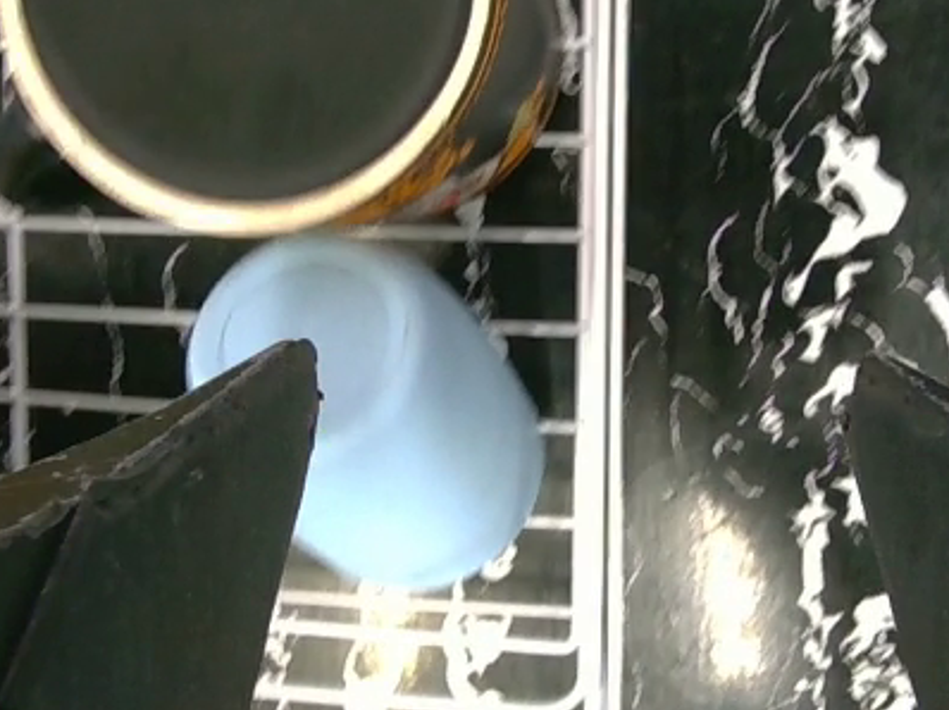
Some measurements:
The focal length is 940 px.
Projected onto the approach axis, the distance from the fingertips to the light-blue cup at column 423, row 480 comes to sixteen millimetres.
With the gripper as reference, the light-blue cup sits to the left.
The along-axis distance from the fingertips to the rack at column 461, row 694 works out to eleven millimetres.
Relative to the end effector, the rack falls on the left.
